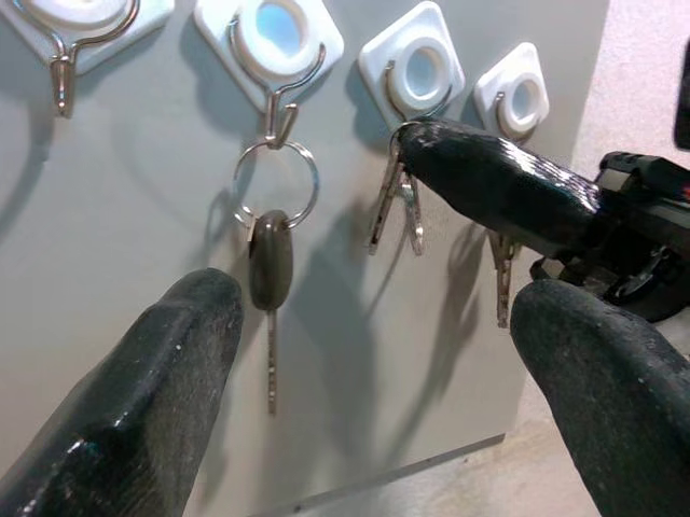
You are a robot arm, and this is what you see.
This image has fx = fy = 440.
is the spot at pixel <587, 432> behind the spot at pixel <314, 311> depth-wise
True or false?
False.
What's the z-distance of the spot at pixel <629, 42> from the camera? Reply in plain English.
I'd say 256 mm.
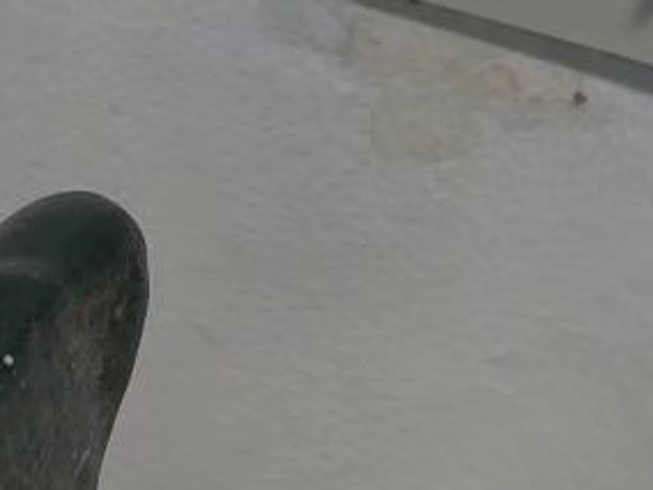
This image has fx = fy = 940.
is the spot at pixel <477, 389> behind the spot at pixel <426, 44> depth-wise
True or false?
True.
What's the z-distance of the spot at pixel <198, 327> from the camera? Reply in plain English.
I'd say 359 mm.
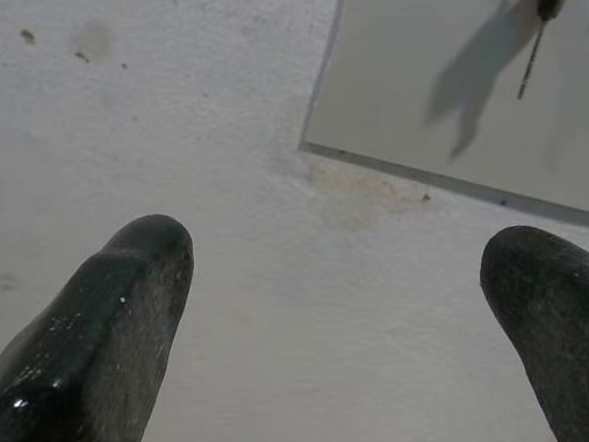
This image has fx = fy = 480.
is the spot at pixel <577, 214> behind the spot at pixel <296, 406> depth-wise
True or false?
False.
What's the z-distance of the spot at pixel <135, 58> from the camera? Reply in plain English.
I'd say 294 mm.
